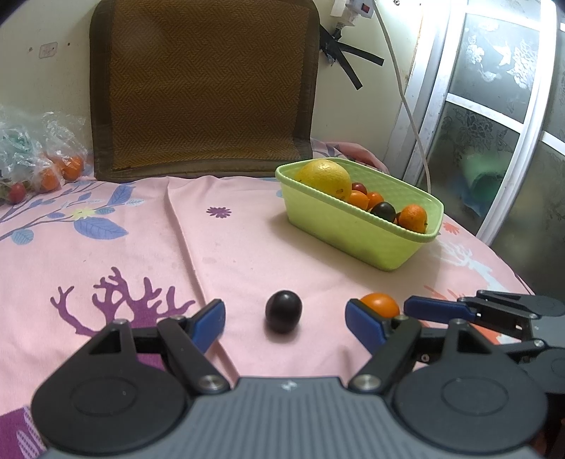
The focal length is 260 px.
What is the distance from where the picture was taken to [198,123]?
14.36 inches

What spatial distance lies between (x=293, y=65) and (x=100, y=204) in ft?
1.193

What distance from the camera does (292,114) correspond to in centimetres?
42.8

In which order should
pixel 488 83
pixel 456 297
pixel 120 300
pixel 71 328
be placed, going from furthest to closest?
pixel 488 83
pixel 456 297
pixel 120 300
pixel 71 328

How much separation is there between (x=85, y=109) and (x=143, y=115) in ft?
0.340

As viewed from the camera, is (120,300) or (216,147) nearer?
(120,300)

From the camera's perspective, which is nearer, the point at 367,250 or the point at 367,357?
the point at 367,357

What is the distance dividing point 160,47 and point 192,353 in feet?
1.322

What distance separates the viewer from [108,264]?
0.552 feet

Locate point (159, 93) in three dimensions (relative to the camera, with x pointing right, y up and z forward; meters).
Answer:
(-0.193, 0.222, 0.309)

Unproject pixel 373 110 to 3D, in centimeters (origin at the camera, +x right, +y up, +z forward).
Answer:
(19.1, 30.2, 52.5)

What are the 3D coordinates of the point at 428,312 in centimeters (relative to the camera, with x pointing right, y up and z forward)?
(10.2, -5.1, 17.0)

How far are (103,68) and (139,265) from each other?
31.8cm

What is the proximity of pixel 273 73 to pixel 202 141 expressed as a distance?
0.530 ft

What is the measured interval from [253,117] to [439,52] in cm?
49.8

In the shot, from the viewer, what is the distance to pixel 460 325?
8.0 centimetres

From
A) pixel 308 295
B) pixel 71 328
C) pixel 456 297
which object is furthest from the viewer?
pixel 456 297

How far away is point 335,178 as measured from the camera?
0.252 meters

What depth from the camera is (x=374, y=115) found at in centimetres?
53.5

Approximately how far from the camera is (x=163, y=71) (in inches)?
11.54

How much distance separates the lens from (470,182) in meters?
0.485

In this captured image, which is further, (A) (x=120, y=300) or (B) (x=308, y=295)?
(B) (x=308, y=295)

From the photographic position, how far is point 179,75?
1.008 ft
